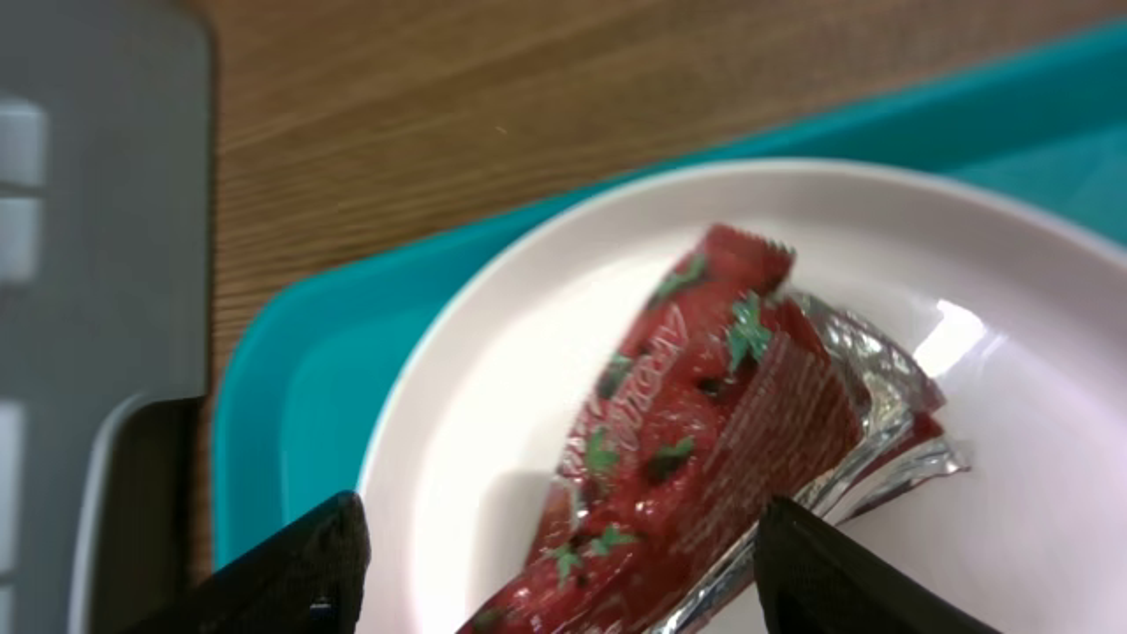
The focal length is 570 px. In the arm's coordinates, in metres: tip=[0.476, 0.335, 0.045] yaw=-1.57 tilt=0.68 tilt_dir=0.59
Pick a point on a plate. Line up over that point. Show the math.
Plate: at (988, 552)
Spot straight below the gripper: (603, 501)
Gap right in the picture ≈ 0.067 m
Gap up in the picture ≈ -0.007 m
Picture right, in the arm's axes = (cos(yaw), sin(yaw)) = (cos(-1.57), sin(-1.57)) = (0.001, -1.000)
Picture up, in the arm's axes = (-sin(yaw), cos(yaw)) = (1.000, 0.001)
Move = gap right * picture right + gap up * picture up = 0.067 * (0.001, -1.000) + (-0.007) * (1.000, 0.001) = (-0.007, -0.067) m
New position = tip + move = (0.476, 0.335) + (-0.007, -0.067) = (0.469, 0.268) m
Length of the move = sqrt((-0.007)^2 + (-0.067)^2) = 0.067 m
Lined up before moving (within 0.02 m)? 0.067 >= 0.02, so no
